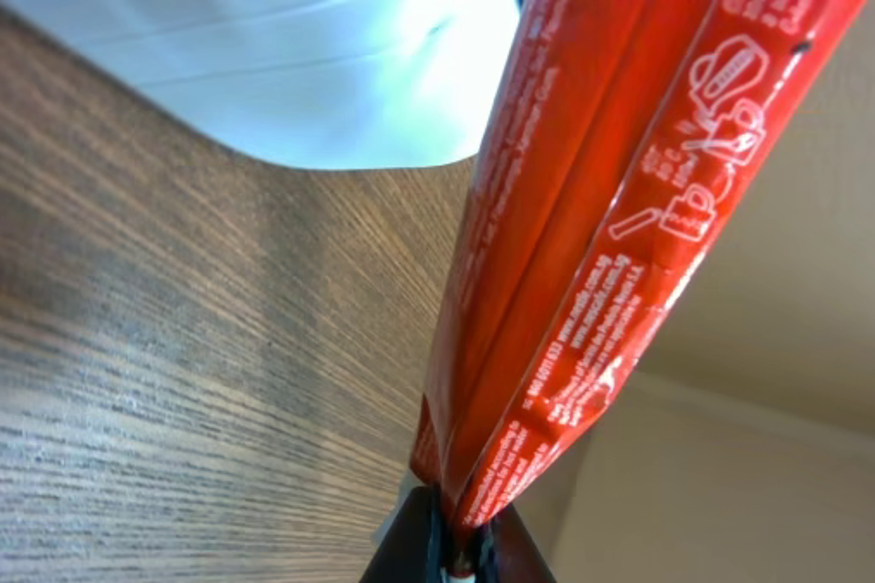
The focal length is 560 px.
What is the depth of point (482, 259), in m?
0.07
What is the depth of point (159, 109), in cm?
10.2
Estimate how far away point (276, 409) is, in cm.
15.5
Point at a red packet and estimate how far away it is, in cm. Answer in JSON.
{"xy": [656, 87], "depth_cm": 5.3}
